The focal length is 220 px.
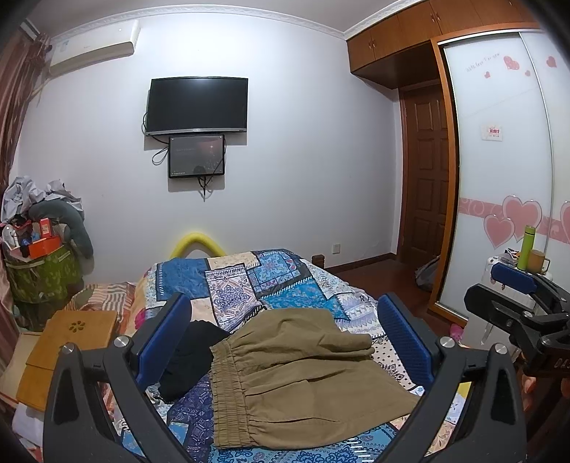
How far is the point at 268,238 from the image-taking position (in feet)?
5.89

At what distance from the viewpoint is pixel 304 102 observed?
1.66 m

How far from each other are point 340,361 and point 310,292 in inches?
14.80

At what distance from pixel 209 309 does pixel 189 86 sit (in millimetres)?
1439

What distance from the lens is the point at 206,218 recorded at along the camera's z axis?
1.56 meters

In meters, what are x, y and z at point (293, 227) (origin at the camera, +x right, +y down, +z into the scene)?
(0.075, -0.035, 1.875)

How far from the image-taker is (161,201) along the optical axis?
4.595 ft

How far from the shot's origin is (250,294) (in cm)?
81.7

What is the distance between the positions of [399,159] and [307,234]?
1.41 meters

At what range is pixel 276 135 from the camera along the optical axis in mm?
1632

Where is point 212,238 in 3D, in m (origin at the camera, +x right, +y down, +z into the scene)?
(-0.542, 0.050, 1.606)

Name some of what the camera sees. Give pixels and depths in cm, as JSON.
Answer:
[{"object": "black garment", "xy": [196, 356], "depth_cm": 48.7}]

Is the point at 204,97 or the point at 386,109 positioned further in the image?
the point at 386,109

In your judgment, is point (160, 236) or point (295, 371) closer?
point (295, 371)

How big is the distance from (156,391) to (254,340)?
27.2 cm

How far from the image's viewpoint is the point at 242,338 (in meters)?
0.46

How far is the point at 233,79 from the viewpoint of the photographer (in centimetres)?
133.0

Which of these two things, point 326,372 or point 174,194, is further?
point 174,194
